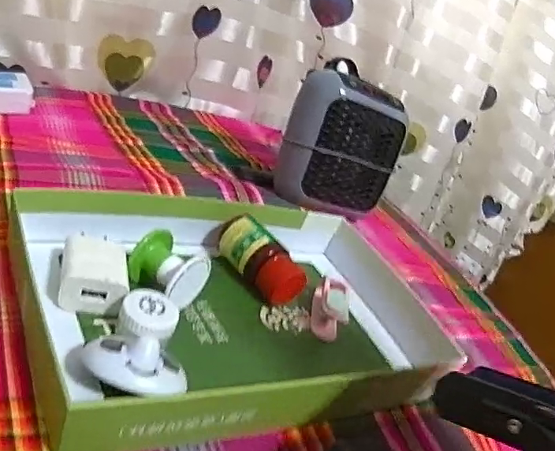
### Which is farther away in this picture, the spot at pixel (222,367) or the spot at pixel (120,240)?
the spot at pixel (120,240)

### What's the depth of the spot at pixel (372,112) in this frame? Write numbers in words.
forty-two centimetres

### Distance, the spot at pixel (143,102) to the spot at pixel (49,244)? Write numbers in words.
thirty-seven centimetres

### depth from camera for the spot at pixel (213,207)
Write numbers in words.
thirty centimetres

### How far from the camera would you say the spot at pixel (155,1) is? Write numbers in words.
fifty-two centimetres

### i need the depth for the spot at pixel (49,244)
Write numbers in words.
twenty-five centimetres

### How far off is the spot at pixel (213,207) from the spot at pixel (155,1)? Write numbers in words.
thirty-five centimetres

